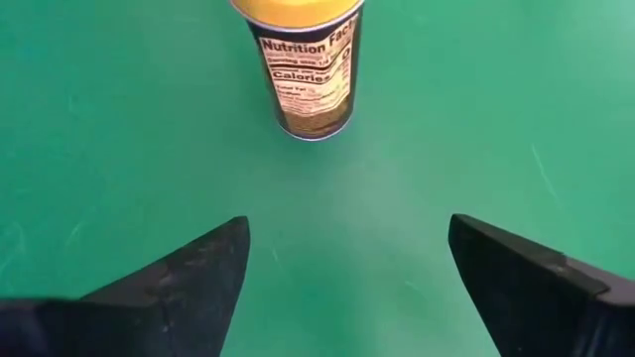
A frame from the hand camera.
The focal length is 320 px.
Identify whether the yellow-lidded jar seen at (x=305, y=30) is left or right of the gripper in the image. Left
